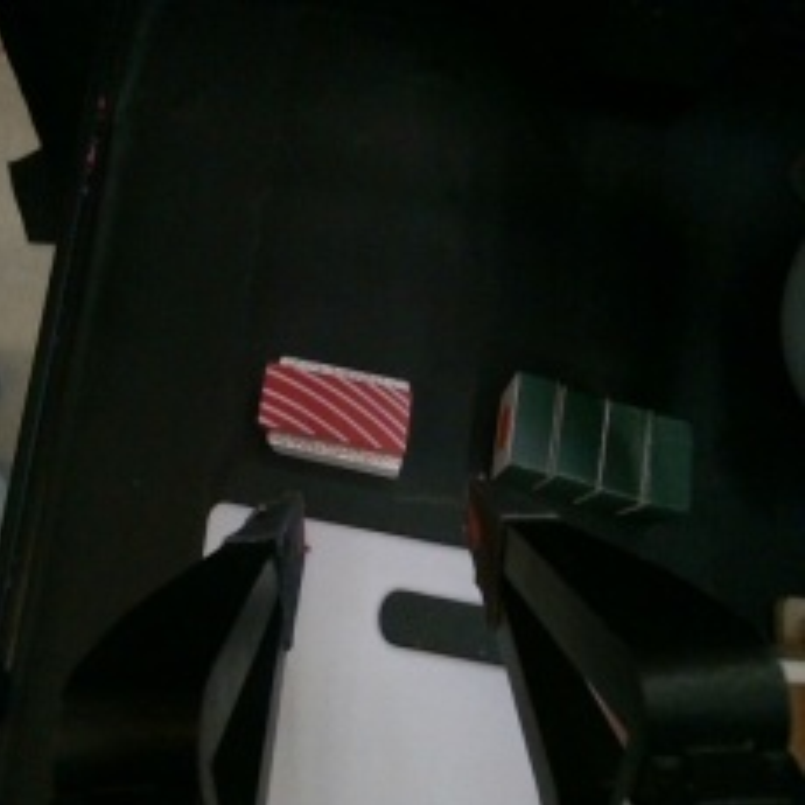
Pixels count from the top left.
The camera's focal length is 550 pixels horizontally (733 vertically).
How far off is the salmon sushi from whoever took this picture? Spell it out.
Two hundred eighty-three millimetres
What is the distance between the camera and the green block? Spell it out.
Two hundred seventy-one millimetres
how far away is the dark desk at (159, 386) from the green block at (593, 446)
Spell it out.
Two hundred thirty-five millimetres
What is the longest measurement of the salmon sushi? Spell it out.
Seventy-five millimetres
